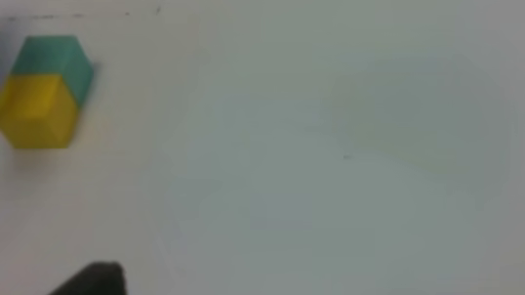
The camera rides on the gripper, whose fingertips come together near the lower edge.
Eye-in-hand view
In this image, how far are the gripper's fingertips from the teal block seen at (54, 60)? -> roughly 31.1 cm
